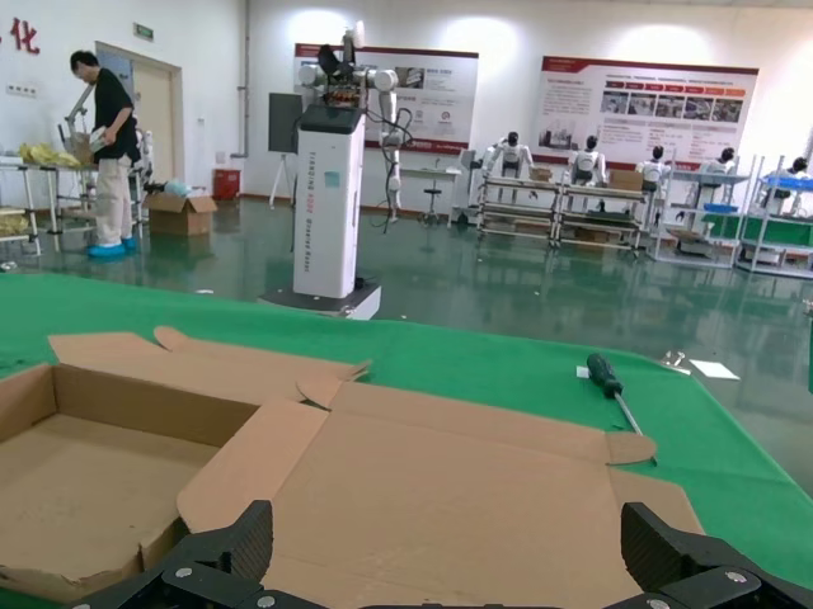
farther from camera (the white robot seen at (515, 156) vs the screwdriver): white robot
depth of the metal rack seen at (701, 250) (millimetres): 5634
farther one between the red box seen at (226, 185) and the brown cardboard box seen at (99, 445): red box
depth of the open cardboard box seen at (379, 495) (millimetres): 364
